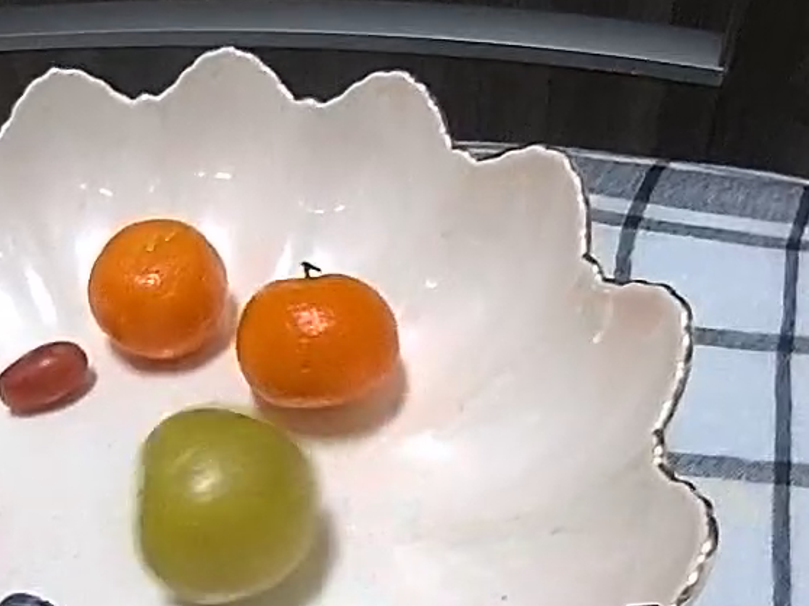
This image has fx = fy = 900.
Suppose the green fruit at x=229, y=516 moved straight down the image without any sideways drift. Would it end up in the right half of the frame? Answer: no
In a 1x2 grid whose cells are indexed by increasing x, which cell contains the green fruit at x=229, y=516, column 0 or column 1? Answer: column 0
